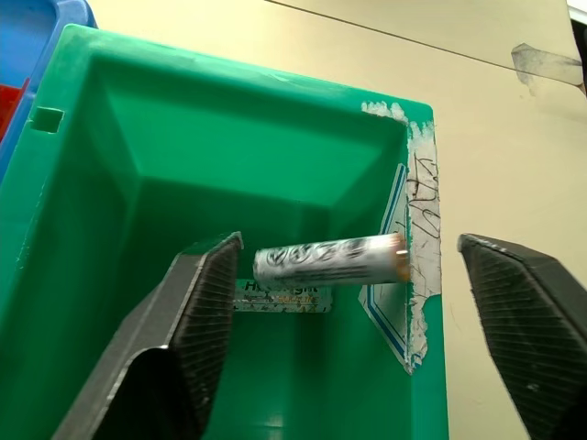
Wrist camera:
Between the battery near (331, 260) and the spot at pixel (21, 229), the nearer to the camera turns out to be the spot at pixel (21, 229).
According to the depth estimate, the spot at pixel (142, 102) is 126 millimeters from the camera.
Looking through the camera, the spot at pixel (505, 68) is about 284 millimeters away.
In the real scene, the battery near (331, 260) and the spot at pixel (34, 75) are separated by 114 millimeters, point to point.
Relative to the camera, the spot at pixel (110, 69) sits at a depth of 115 millimeters.
